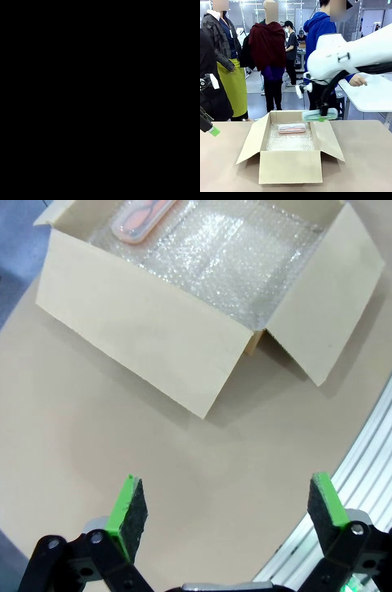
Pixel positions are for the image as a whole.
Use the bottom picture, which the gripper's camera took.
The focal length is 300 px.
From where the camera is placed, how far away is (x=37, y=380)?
0.44 meters

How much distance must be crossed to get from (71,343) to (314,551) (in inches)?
22.63

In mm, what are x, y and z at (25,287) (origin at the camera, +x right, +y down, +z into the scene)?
(-1067, -671, 1551)

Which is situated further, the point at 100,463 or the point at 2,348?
the point at 2,348

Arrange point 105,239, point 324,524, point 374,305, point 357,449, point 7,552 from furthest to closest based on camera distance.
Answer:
point 7,552 → point 357,449 → point 105,239 → point 374,305 → point 324,524

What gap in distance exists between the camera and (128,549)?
0.344 ft

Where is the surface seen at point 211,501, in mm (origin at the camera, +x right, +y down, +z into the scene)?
(20, 147, 393)

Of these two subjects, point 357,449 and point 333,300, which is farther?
point 357,449

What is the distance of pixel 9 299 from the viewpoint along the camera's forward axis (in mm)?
1563

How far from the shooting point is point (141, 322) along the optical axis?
35.9 cm

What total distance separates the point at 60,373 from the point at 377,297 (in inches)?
20.60

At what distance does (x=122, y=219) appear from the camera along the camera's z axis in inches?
16.91

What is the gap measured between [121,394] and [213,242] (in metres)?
0.27

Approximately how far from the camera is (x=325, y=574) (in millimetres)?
70

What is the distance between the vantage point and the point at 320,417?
0.39 meters

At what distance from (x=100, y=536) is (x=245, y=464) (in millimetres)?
320

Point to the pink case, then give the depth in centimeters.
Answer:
(143,216), 42.1 centimeters

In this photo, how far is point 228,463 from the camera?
397 millimetres
